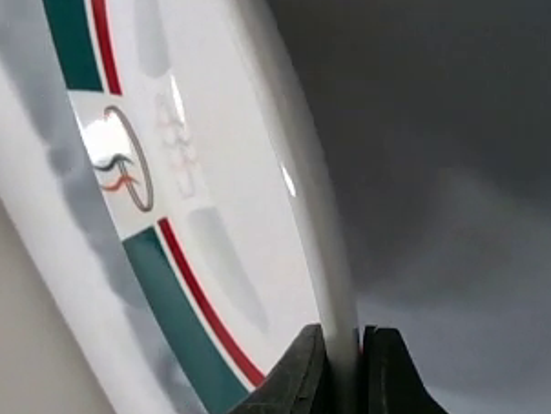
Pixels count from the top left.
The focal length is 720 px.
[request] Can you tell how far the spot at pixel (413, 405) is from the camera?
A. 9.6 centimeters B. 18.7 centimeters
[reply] A
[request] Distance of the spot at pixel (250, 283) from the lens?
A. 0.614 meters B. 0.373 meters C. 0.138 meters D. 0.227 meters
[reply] D
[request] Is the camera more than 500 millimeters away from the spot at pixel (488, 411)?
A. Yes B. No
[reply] B
